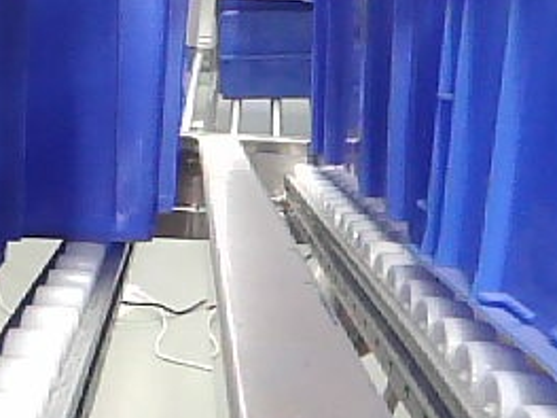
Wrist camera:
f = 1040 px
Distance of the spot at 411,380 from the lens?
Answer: Roughly 47.7 cm
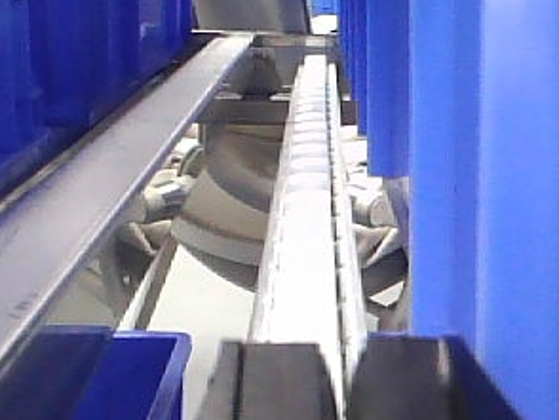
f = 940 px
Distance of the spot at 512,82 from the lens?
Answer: Roughly 18.8 cm
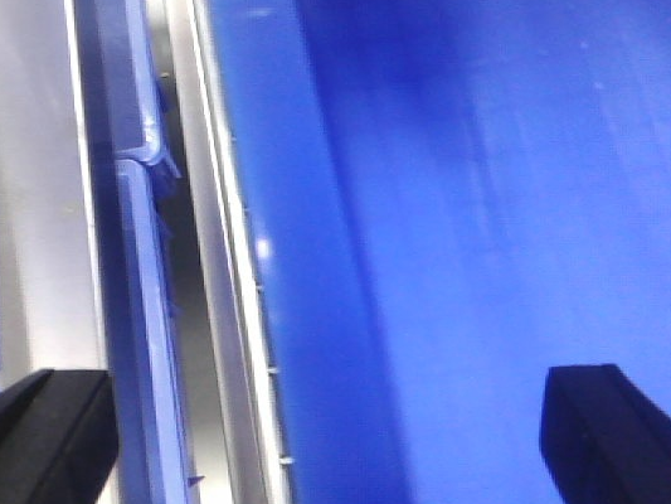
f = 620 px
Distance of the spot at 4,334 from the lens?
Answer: Roughly 22.7 cm
